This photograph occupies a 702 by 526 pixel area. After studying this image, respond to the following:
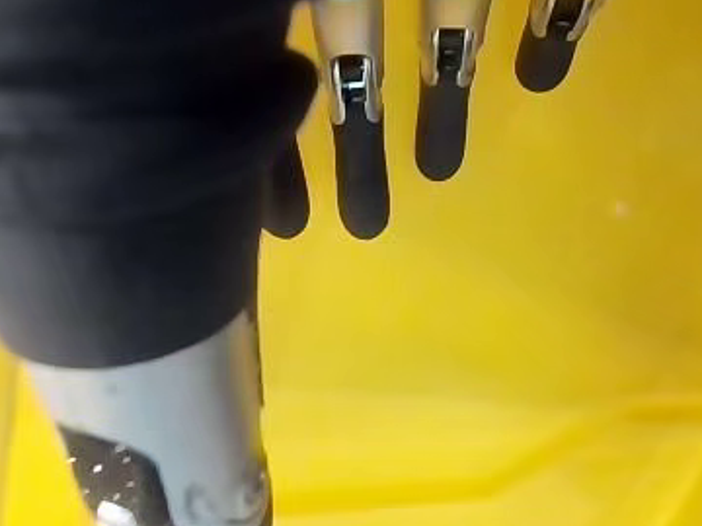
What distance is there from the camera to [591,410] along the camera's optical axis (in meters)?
0.255

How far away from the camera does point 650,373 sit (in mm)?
262

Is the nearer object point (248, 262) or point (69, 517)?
point (248, 262)

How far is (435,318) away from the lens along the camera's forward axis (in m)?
0.208

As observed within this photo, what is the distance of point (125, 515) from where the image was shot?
2.82 inches

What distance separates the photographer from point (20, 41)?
1.75 inches

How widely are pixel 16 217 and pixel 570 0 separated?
0.122m

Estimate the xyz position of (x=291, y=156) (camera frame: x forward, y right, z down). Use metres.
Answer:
(0.149, -0.015, -0.027)

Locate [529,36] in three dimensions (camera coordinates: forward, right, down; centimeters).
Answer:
(14.7, 4.5, -5.8)

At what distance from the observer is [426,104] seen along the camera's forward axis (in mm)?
156

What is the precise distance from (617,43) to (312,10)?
116 millimetres

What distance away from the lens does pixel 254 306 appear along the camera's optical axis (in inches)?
2.87

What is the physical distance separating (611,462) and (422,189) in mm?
173

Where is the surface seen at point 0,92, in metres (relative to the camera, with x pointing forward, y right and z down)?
(0.047, -0.028, -0.014)

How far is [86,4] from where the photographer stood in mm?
43

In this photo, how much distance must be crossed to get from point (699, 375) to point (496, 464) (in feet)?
0.364

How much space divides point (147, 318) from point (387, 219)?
4.66 inches

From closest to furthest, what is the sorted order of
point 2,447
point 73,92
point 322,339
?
point 73,92 < point 2,447 < point 322,339

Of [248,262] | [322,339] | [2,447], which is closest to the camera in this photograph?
[248,262]

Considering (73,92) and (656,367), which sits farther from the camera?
(656,367)

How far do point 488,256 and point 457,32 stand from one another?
0.303ft

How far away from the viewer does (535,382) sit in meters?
0.237

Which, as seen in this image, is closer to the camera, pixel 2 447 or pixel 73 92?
pixel 73 92
